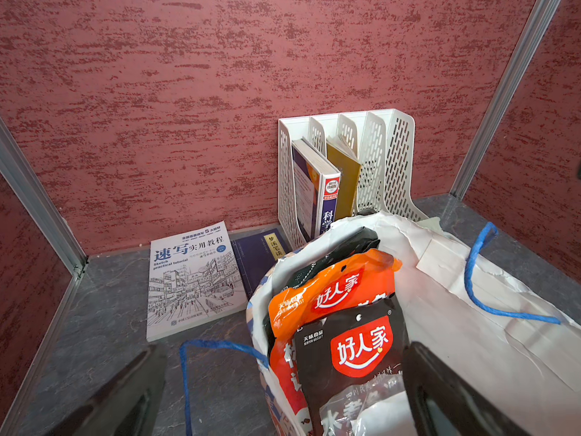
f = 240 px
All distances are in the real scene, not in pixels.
Distance (the spot at pixel <193, 266>, the spot at pixel <175, 344>) = 167 millimeters
nearer to lens (the spot at pixel <74, 160> / the spot at pixel <476, 43>) = the spot at pixel <74, 160>
farther item, the spot at pixel <175, 344> vs the spot at pixel <153, 269> = the spot at pixel <153, 269>
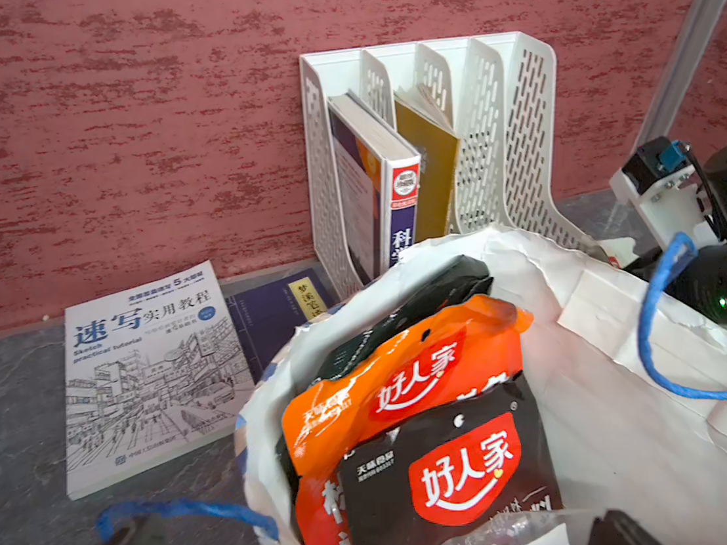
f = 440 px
Distance (the spot at pixel <129, 412>, the spot at pixel <52, 133>) = 297 millimeters
nearer to lens (the spot at pixel <129, 412> / the spot at pixel <280, 241>) = the spot at pixel <129, 412>
farther item, the spot at pixel <679, 23> vs the spot at pixel <451, 210> = the spot at pixel <679, 23>
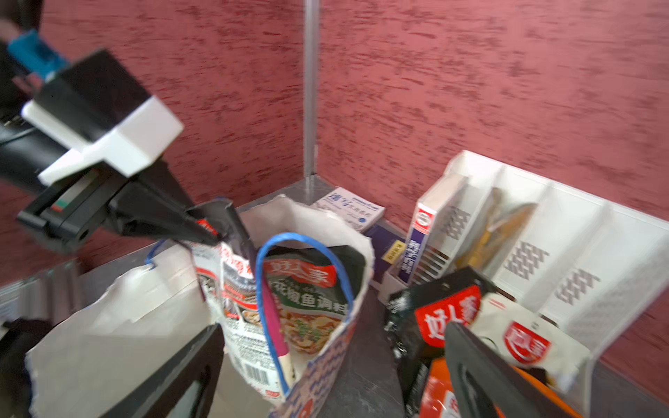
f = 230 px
Distance (the spot at pixel <69, 221>, the spot at pixel <189, 400>) = 136 millimeters
nearer to lens (the spot at pixel <189, 400> / the spot at pixel <228, 212>) = the spot at pixel <189, 400>
farther item, the spot at pixel <563, 268> vs the spot at pixel <344, 395> = the spot at pixel <563, 268>
